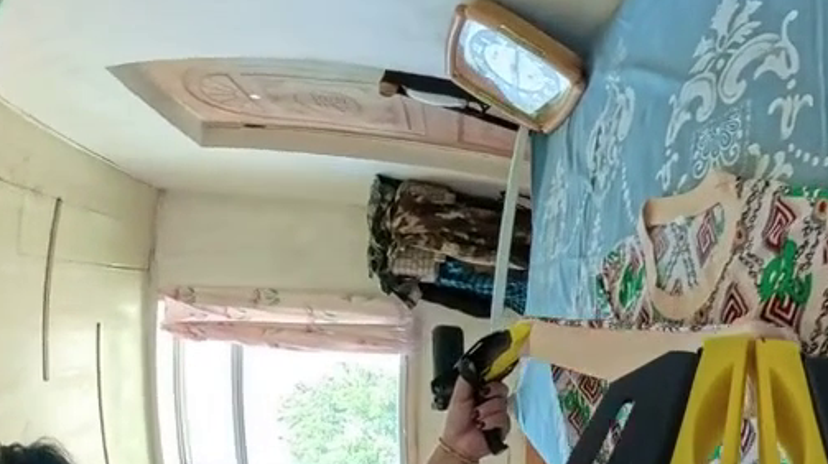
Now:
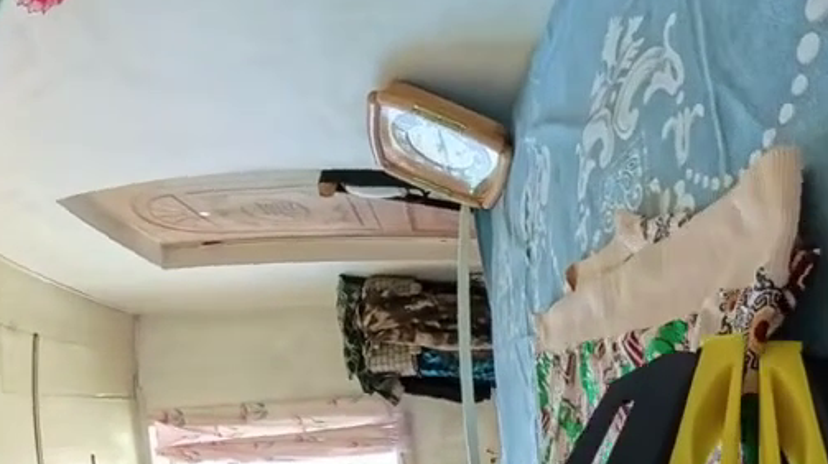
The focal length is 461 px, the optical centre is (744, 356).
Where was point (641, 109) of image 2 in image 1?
[749, 82]
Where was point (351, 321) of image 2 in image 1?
[380, 221]
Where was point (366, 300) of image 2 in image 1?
[398, 202]
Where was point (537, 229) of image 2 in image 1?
[608, 162]
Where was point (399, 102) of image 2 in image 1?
[485, 19]
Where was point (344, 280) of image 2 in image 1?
[380, 180]
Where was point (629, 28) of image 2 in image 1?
[746, 8]
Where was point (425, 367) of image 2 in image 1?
[445, 276]
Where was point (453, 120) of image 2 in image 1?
[533, 44]
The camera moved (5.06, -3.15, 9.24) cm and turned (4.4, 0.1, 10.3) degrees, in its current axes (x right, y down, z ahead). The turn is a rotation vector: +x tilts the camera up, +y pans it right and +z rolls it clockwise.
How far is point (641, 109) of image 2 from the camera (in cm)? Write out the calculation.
In image 1: (749, 82)
Lens distortion: too large to triangulate
Depth by eye ≈ 39.3 cm
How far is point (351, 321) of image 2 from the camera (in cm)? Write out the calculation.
In image 1: (380, 221)
Lens distortion: too large to triangulate
Depth by eye ≈ 227.3 cm
